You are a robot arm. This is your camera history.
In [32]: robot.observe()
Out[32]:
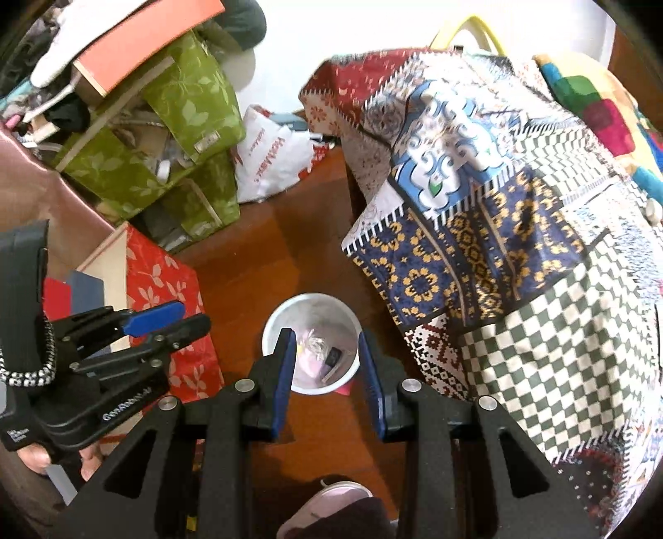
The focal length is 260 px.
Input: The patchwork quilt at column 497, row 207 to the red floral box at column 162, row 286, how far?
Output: Approximately 668mm.
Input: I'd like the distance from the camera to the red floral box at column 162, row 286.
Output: Approximately 543mm.
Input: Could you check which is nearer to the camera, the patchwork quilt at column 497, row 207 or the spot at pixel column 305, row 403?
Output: The patchwork quilt at column 497, row 207.
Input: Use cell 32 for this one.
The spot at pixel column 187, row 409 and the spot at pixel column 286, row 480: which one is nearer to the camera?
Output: The spot at pixel column 187, row 409.
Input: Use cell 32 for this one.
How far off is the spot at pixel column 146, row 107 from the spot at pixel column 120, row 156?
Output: Approximately 120mm.
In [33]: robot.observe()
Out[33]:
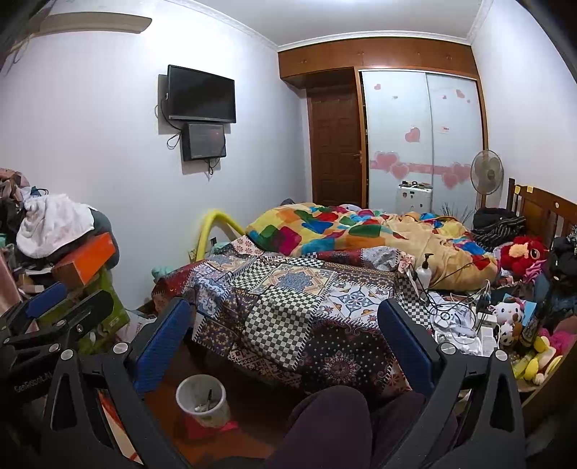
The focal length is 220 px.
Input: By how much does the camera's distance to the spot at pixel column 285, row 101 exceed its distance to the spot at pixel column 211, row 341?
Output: Approximately 1919mm.
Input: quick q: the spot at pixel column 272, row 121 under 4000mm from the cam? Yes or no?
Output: Yes.
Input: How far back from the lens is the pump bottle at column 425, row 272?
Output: Approximately 708mm.
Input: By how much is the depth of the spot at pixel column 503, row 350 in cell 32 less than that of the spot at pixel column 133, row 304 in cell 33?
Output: 1016mm.
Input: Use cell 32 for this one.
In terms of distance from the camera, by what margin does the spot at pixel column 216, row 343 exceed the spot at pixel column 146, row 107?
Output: Approximately 343mm.
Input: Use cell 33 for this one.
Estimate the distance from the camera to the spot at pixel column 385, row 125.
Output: Approximately 2062mm.
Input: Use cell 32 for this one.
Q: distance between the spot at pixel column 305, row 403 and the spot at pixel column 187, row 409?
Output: Approximately 589mm.
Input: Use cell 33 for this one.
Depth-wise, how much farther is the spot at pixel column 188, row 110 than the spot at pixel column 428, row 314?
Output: Approximately 693mm.
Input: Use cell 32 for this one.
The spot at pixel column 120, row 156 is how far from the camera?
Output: Approximately 373mm.
